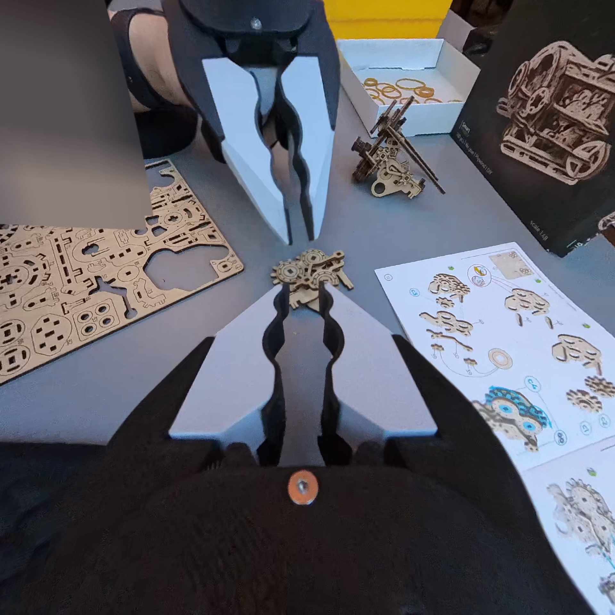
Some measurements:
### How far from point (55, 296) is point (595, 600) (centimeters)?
35.2cm

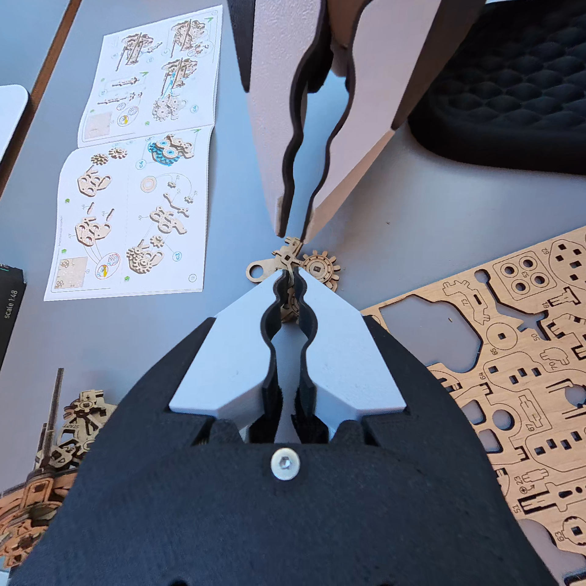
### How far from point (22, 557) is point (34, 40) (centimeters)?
50.6cm

